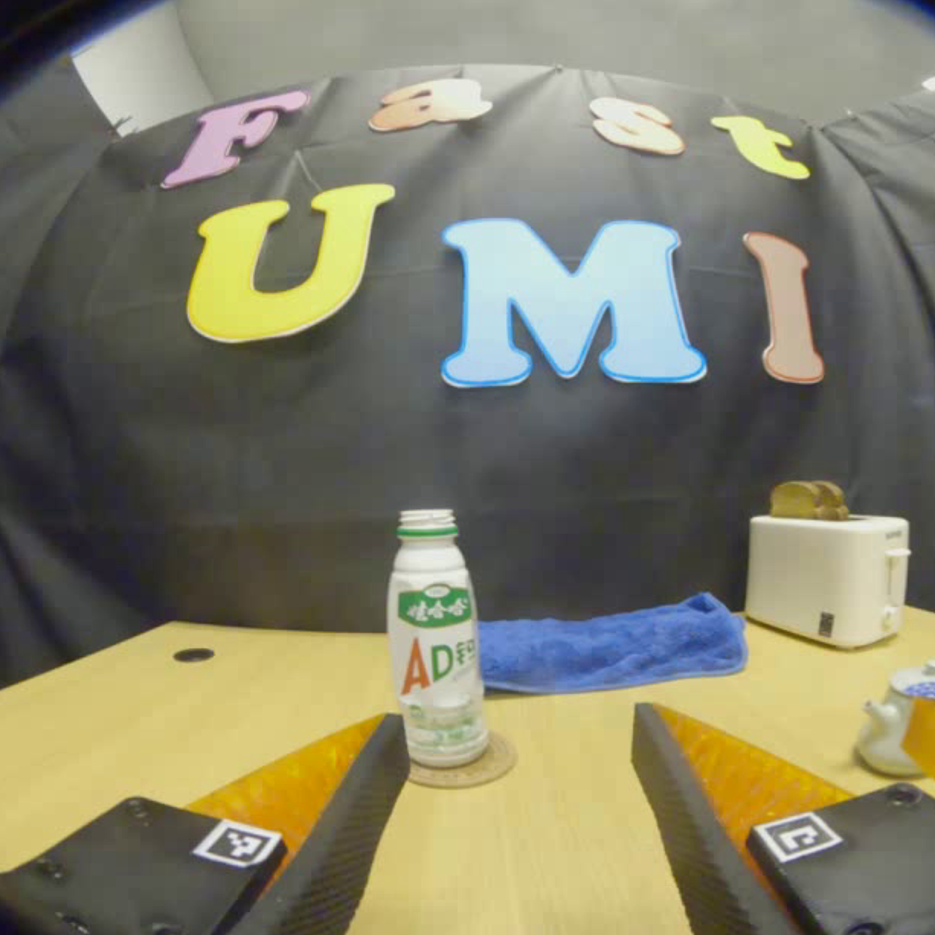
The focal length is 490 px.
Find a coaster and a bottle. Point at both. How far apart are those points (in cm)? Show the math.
Coaster: at (476, 774), depth ≈ 30.3 cm
Bottle: at (427, 601), depth ≈ 29.6 cm
Gap in the image plane ≈ 15.3 cm
Depth gap = 30.3 - 29.6 = 0.7 cm
Distance = √(gap in the image plane² + depth gap²) = √(15.3² + 0.7²) = 15.3 cm
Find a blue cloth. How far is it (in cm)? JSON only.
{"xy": [679, 639], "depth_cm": 50.4}
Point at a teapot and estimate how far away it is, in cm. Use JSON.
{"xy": [882, 728], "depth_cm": 22.0}
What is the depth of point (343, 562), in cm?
64.8
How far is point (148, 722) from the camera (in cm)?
32.6
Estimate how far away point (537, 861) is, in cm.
20.3
